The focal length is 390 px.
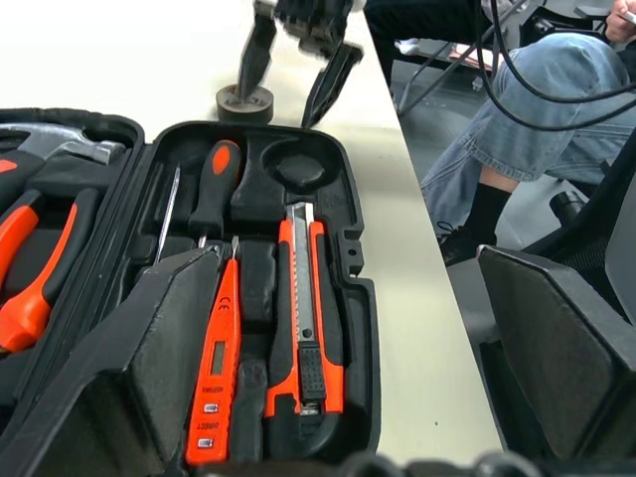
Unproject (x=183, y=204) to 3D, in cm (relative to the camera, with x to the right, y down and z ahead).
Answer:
(-8.8, -2.3, 25.7)

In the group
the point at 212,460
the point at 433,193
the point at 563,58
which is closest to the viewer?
the point at 212,460

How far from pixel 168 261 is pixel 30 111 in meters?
0.277

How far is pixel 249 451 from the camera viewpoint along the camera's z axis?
0.544 feet

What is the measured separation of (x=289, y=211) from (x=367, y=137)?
13.8 centimetres

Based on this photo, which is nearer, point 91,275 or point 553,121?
point 91,275

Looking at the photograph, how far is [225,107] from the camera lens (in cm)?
33.6

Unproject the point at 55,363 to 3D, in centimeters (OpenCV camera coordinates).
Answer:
(-11.6, 5.5, 17.2)

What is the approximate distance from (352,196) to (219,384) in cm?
14.6

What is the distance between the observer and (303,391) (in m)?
0.183

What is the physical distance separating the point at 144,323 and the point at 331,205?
207 millimetres

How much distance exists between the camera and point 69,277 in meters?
0.199

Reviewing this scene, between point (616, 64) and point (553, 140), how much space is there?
197 mm

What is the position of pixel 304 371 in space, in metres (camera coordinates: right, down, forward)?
(-0.006, 0.064, 0.190)

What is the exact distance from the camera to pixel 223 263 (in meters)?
0.227

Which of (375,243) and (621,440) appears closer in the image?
(621,440)

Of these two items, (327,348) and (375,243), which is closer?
(327,348)

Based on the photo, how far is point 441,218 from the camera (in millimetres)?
967

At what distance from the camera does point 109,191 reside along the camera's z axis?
0.241 meters

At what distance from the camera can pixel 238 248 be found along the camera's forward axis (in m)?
0.234

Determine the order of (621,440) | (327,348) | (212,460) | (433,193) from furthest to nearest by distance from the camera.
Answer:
(433,193), (327,348), (212,460), (621,440)

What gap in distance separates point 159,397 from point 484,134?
0.913 meters

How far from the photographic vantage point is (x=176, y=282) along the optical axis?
2.94 inches
